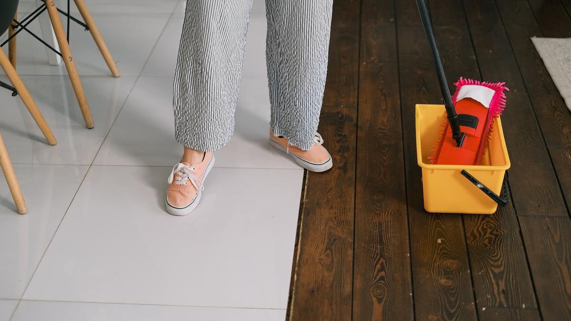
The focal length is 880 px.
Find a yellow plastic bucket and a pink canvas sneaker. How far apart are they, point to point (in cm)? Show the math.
Yellow plastic bucket: at (451, 176), depth ≈ 264.0 cm
Pink canvas sneaker: at (305, 156), depth ≈ 295.1 cm
Difference across the image ≈ 43.6 cm
Depth difference = 295.1 − 264.0 = 31.1 cm
Straight-line distance = √(difference across the image² + depth difference²) = √(43.6² + 31.1²) = 53.6 cm
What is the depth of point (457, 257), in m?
2.628
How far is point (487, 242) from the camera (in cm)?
266.8
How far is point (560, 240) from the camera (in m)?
2.663
